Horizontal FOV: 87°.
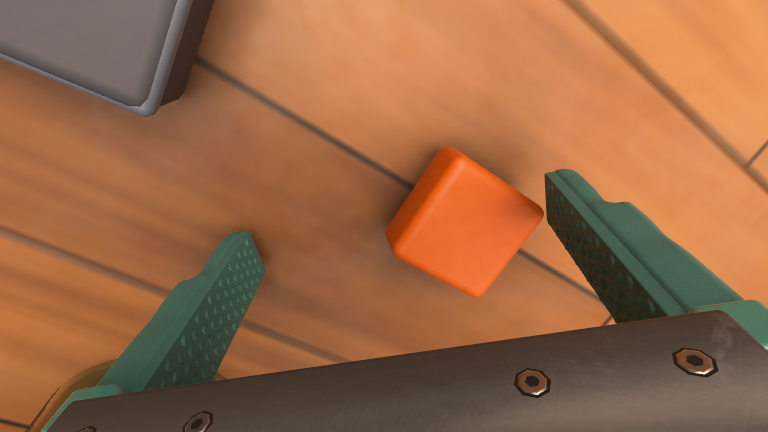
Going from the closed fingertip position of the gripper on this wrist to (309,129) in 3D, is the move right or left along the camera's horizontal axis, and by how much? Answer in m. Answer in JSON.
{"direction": "left", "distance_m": 0.032}

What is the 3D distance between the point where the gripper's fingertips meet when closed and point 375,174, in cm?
2.3

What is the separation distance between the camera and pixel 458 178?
0.14 meters

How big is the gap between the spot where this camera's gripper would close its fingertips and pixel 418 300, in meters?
0.05

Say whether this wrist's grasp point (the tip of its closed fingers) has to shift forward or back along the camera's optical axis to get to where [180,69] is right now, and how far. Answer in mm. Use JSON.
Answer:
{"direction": "back", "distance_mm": 34}

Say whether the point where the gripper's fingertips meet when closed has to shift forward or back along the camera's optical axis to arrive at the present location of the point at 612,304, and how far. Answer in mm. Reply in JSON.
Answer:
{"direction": "back", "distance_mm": 51}

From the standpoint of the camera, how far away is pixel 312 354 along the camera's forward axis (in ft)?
0.62

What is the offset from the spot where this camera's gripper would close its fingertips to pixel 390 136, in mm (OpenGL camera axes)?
(-2, 35, -4)

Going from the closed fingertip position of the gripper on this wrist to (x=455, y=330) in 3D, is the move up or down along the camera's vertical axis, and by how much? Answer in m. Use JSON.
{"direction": "down", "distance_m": 0.053}

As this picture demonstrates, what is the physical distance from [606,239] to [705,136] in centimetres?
12.7

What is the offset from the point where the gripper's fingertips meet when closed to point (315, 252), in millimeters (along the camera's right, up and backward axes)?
(-33, -12, -17)

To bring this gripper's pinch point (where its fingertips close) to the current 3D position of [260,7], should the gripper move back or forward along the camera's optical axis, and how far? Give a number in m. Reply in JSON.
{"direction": "back", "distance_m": 0.020}

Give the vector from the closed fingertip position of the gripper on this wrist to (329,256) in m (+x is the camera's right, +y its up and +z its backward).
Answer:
(-0.027, -0.014, -0.019)

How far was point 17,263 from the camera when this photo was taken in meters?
0.15

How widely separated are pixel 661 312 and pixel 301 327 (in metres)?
0.14

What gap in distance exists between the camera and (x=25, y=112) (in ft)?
0.44

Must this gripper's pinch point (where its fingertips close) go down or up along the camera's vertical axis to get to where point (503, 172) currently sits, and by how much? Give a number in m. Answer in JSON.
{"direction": "up", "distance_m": 0.022}

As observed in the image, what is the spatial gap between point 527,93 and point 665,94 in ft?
0.21

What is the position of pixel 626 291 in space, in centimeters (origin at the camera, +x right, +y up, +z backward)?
(5.5, -1.7, -9.1)

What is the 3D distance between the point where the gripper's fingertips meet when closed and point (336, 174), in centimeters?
3.1
